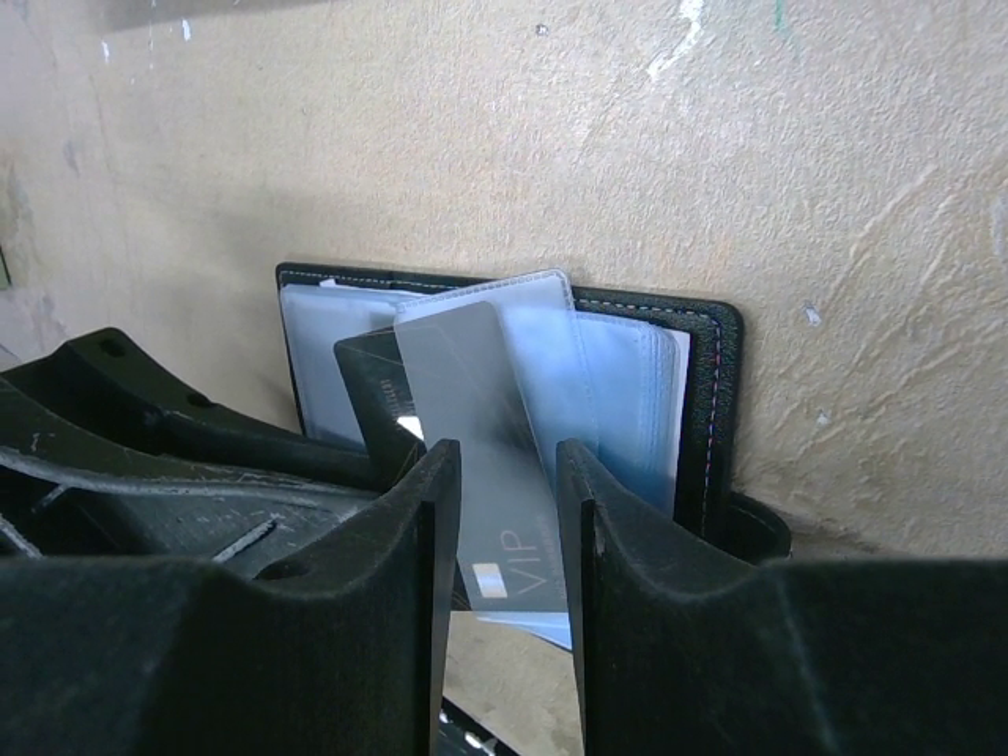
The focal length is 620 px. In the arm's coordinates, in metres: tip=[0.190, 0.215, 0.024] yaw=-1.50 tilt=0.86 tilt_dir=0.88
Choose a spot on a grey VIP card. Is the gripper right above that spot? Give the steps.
Grey VIP card: at (504, 536)
Spot straight below the gripper: (524, 444)
Error right in the image ~ -0.006 m
Error up in the image ~ -0.029 m
Image right, in the arm's axes = (cos(yaw), sin(yaw)) = (cos(-1.50), sin(-1.50)) = (0.071, -0.997)
Image up, in the arm's axes = (-sin(yaw), cos(yaw)) = (0.997, 0.071)
Move = error right * image right + error up * image up = -0.006 * (0.071, -0.997) + (-0.029) * (0.997, 0.071) = (-0.029, 0.004) m
Goal = tip + move = (0.190, 0.215) + (-0.029, 0.004) = (0.161, 0.219) m
Distance to move = sqrt((-0.029)**2 + 0.004**2) = 0.029 m
Lined up (within 0.02 m)? 0.029 >= 0.02, so no
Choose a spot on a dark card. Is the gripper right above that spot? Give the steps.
Dark card: at (366, 386)
Spot straight below the gripper: (524, 444)
Error right in the image ~ -0.052 m
Error up in the image ~ 0.006 m
Image right, in the arm's axes = (cos(yaw), sin(yaw)) = (cos(-1.50), sin(-1.50)) = (0.071, -0.997)
Image up, in the arm's axes = (-sin(yaw), cos(yaw)) = (0.997, 0.071)
Move = error right * image right + error up * image up = -0.052 * (0.071, -0.997) + 0.006 * (0.997, 0.071) = (0.002, 0.052) m
Goal = tip + move = (0.190, 0.215) + (0.002, 0.052) = (0.192, 0.267) m
Distance to move = sqrt(0.002**2 + 0.052**2) = 0.052 m
Lined up (within 0.02 m)? 0.052 >= 0.02, so no
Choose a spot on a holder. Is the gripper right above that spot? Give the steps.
Holder: at (718, 410)
Spot straight below the gripper: (524, 444)
Error right in the image ~ 0.046 m
Error up in the image ~ 0.019 m
Image right, in the arm's axes = (cos(yaw), sin(yaw)) = (cos(-1.50), sin(-1.50)) = (0.071, -0.997)
Image up, in the arm's axes = (-sin(yaw), cos(yaw)) = (0.997, 0.071)
Move = error right * image right + error up * image up = 0.046 * (0.071, -0.997) + 0.019 * (0.997, 0.071) = (0.022, -0.045) m
Goal = tip + move = (0.190, 0.215) + (0.022, -0.045) = (0.212, 0.170) m
Distance to move = sqrt(0.022**2 + (-0.045)**2) = 0.050 m
Lined up (within 0.02 m)? 0.050 >= 0.02, so no
